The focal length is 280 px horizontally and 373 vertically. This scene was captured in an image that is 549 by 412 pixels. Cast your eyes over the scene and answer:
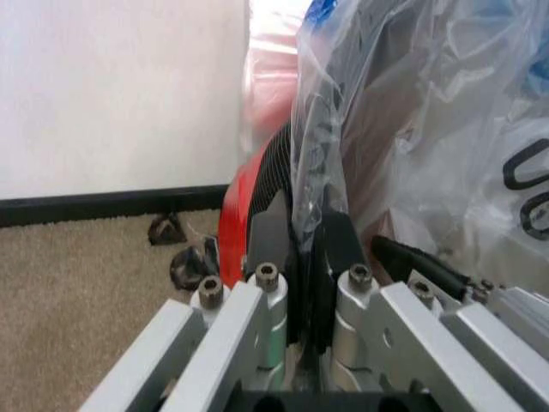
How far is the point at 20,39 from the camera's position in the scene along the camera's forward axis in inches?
11.29

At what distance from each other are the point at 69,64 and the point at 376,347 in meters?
0.382

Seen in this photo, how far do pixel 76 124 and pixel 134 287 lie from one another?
0.210m

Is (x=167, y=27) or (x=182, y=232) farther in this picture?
(x=182, y=232)

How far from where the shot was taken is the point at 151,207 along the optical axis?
0.502 meters

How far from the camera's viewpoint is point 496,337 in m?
0.067

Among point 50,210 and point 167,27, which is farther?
point 50,210

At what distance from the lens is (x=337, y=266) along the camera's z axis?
0.092m

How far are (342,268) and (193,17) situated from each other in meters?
0.301

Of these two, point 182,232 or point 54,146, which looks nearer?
point 54,146

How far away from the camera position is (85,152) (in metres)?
0.392

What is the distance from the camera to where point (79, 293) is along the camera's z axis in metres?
0.441

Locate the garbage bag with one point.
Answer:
(412, 129)

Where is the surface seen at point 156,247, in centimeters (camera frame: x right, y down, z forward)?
(-20.9, 5.3, 49.8)

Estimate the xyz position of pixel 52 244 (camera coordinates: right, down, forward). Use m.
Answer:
(-0.373, 0.045, 0.466)

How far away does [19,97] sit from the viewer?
0.324m

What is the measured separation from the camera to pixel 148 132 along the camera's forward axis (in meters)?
0.394

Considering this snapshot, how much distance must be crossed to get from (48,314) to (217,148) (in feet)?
1.050
